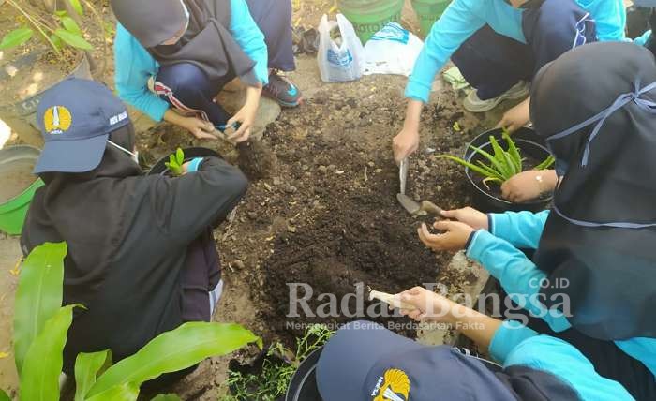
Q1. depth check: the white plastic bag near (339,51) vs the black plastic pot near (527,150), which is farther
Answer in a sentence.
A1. The white plastic bag lies farther out.

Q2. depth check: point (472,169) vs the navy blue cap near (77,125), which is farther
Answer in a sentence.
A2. Point (472,169) lies farther out.

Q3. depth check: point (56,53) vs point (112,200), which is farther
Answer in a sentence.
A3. Point (56,53) lies farther out.

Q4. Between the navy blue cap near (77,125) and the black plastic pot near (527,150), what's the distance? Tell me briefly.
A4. 1.13 m

